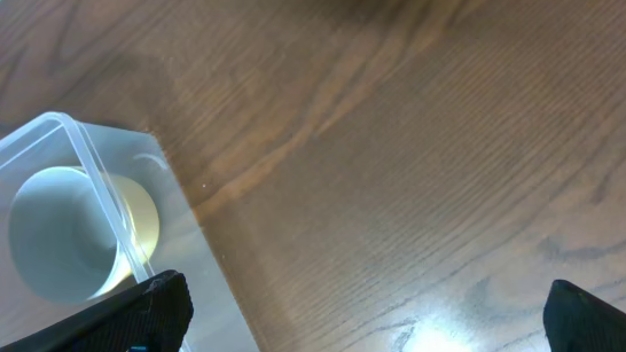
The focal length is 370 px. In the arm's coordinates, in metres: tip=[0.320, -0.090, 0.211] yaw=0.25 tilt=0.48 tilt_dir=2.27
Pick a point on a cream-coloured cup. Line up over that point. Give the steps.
Cream-coloured cup: pixel (71, 263)
Spot straight below the gripper: (422, 211)
Gap right in the picture ≈ -0.329 m
Gap up in the picture ≈ -0.056 m
Picture right, in the arm's axes = (cos(yaw), sin(yaw)) = (cos(0.25), sin(0.25)) = (0.969, 0.247)
Picture up, in the arm's axes = (-sin(yaw), cos(yaw)) = (-0.247, 0.969)
Move = gap right × picture right + gap up × picture up = -0.329 × (0.969, 0.247) + (-0.056) × (-0.247, 0.969) = (-0.305, -0.136) m
Target = tip + move = (0.320, -0.090) + (-0.305, -0.136) = (0.015, -0.226) m
Distance to move = √((-0.305)² + (-0.136)²) = 0.334 m
Lined up before moving (within 0.02 m)? 0.334 ≥ 0.02, so no
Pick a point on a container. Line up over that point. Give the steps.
Container: pixel (56, 141)
Spot straight below the gripper: (422, 211)
Gap right in the picture ≈ -0.293 m
Gap up in the picture ≈ 0.057 m
Picture right, in the arm's axes = (cos(yaw), sin(yaw)) = (cos(0.25), sin(0.25)) = (0.969, 0.247)
Picture up, in the arm's axes = (-sin(yaw), cos(yaw)) = (-0.247, 0.969)
Move = gap right × picture right + gap up × picture up = -0.293 × (0.969, 0.247) + 0.057 × (-0.247, 0.969) = (-0.298, -0.017) m
Target = tip + move = (0.320, -0.090) + (-0.298, -0.017) = (0.022, -0.107) m
Distance to move = √((-0.298)² + (-0.017)²) = 0.298 m
Lined up before moving (within 0.02 m)? 0.298 ≥ 0.02, so no
